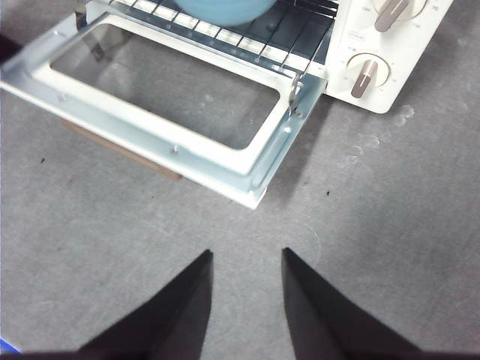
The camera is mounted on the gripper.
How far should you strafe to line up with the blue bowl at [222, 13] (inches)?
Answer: 0.8 left
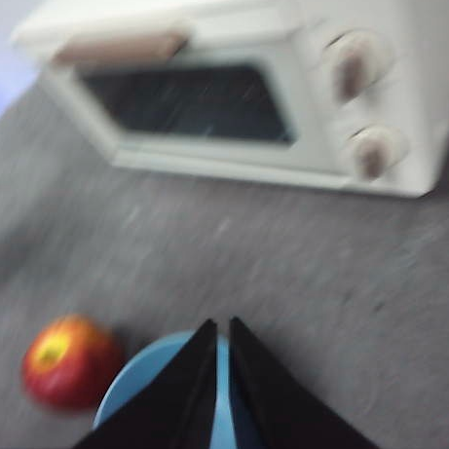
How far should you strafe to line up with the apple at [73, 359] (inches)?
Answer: 4.4 left
